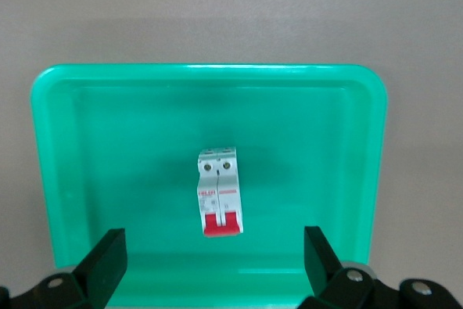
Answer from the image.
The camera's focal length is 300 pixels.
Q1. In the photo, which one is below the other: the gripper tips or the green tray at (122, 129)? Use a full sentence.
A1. In the photo, the gripper tips are below the green tray at (122, 129).

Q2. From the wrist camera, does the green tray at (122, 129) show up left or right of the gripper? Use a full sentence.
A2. In the photo, the green tray at (122, 129) is found to the left of the gripper.

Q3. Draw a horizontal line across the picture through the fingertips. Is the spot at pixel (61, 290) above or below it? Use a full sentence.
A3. The spot at pixel (61, 290) appears below the fingertips in the picture.

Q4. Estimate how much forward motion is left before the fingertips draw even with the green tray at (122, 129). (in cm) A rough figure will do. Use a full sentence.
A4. The green tray at (122, 129) lies ahead of the gripper tips, along the gripper axis, by 16 centimetres.

